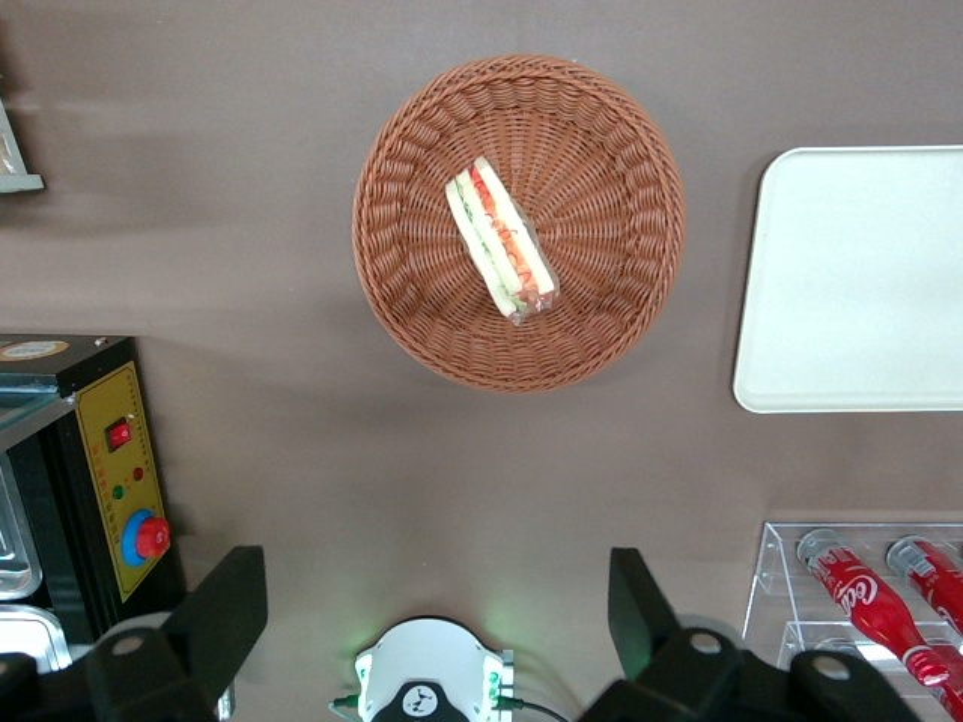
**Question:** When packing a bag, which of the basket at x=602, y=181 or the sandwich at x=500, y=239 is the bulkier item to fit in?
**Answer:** The basket.

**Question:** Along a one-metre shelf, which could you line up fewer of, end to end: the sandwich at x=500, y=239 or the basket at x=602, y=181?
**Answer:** The basket.

